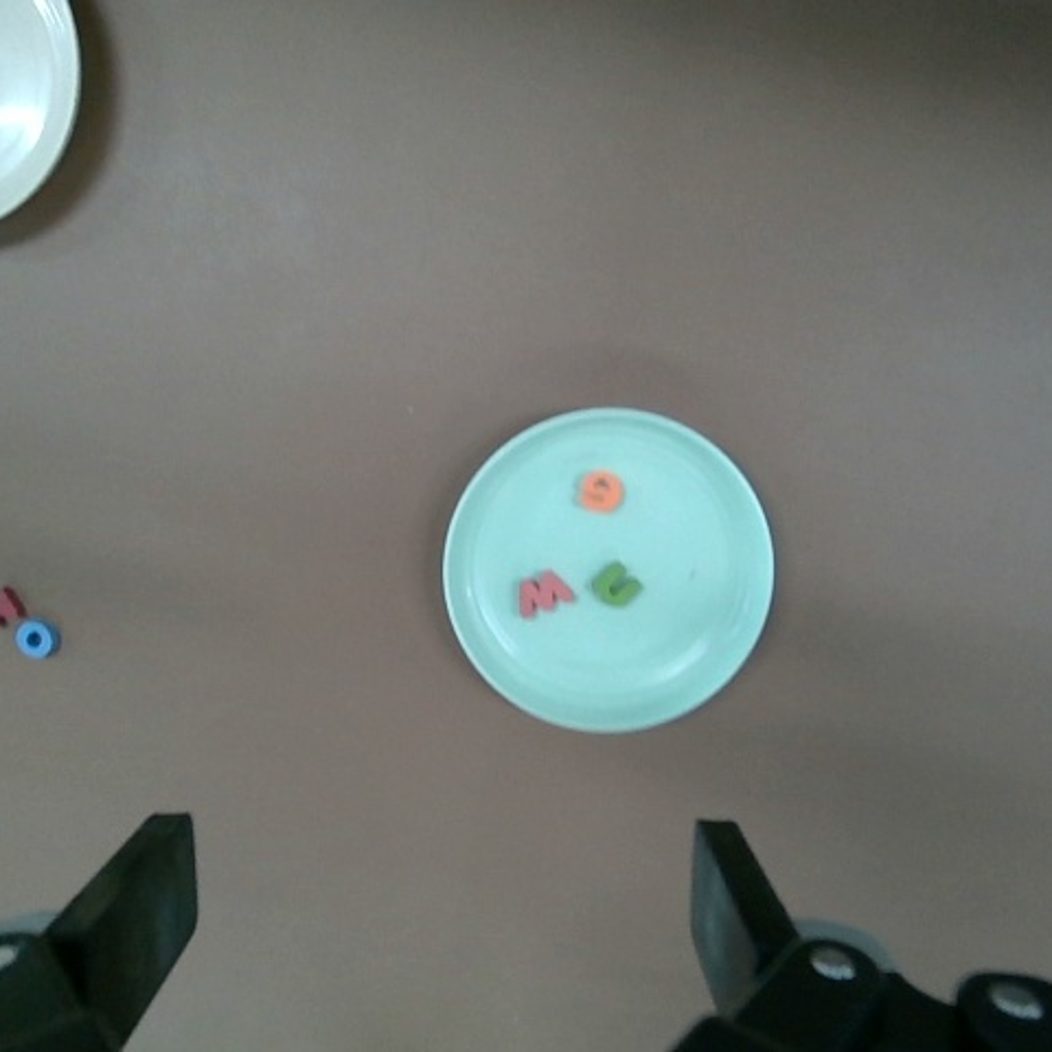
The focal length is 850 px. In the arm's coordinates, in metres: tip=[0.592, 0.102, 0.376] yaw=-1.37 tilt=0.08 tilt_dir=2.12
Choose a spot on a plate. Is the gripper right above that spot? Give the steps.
Plate: at (605, 549)
Spot straight below the gripper: (531, 538)
Gap right in the picture ~ 0.046 m
Gap up in the picture ~ -0.007 m
Picture right, in the arm's axes = (cos(yaw), sin(yaw)) = (cos(-1.37), sin(-1.37)) = (0.199, -0.980)
Picture up, in the arm's axes = (-sin(yaw), cos(yaw)) = (0.980, 0.199)
Move = gap right * picture right + gap up * picture up = 0.046 * (0.199, -0.980) + (-0.007) * (0.980, 0.199) = (0.002, -0.046) m
Target = tip + move = (0.592, 0.102) + (0.002, -0.046) = (0.594, 0.056) m
Length of the move = sqrt(0.002**2 + (-0.046)**2) = 0.046 m
Lined up (within 0.02 m)? 0.046 >= 0.02, so no
